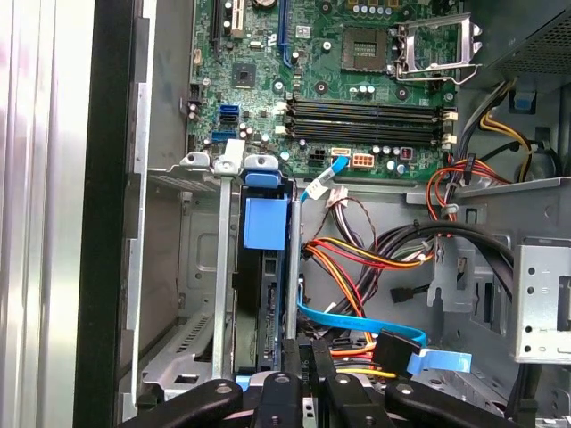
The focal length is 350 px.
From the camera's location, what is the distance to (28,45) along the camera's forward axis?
336mm

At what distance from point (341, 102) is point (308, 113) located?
0.106ft

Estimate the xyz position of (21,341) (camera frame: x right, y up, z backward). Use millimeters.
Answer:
(-255, -119, -336)

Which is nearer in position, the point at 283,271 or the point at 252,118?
the point at 283,271

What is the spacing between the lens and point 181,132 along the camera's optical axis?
31.1cm

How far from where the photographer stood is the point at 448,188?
1.026 ft

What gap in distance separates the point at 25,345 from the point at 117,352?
9.74 inches

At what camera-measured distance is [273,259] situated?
18.7 cm

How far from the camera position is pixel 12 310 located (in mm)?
336

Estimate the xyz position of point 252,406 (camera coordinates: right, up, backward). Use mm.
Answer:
(-10, -55, -102)

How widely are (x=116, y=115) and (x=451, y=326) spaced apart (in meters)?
0.312

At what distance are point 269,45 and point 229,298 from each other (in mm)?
243

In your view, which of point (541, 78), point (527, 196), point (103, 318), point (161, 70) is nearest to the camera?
point (103, 318)

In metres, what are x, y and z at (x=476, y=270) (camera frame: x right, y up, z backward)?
(0.181, -0.049, -0.332)

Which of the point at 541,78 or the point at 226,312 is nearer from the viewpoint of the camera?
the point at 226,312

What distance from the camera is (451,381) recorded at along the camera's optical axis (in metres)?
0.243

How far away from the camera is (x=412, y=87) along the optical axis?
32.6cm

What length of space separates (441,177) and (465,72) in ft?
0.315

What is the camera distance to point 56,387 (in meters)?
0.338

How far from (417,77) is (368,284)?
0.648ft

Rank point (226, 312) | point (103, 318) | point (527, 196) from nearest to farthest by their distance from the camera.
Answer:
point (103, 318)
point (226, 312)
point (527, 196)

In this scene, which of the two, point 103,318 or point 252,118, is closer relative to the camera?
point 103,318

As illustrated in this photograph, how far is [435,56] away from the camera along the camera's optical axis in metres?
0.325
